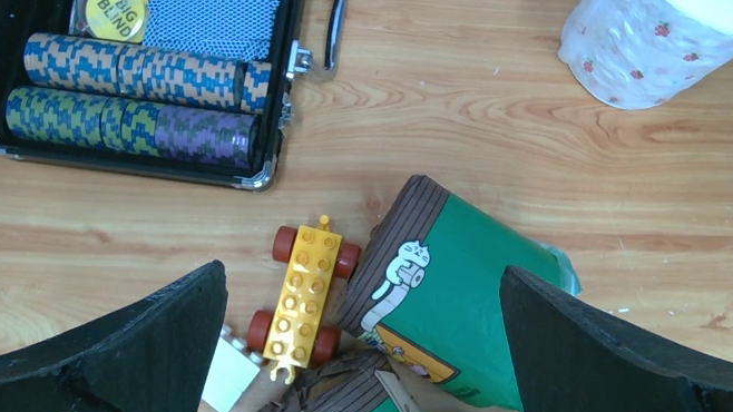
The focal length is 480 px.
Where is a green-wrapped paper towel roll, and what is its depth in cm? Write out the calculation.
Location: (419, 305)
Opposite edges: (418, 373), (501, 224)
Size in the image = √((501 − 418)² + (373 − 224)²) = 171 px
True size ≈ 10.5 cm
Distance from the camera = focal length × true size / size in the image = 480 × 10.5 / 171 = 29.5 cm
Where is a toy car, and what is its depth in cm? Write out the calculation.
Location: (287, 333)
Opposite edges: (283, 369), (327, 217)
Size in the image = √((327 − 283)² + (369 − 217)²) = 158 px
True size ≈ 11.1 cm
Distance from the camera = focal length × true size / size in the image = 480 × 11.1 / 158 = 33.7 cm
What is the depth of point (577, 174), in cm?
39.4
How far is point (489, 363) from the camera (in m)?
0.271
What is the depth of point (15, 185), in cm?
37.1
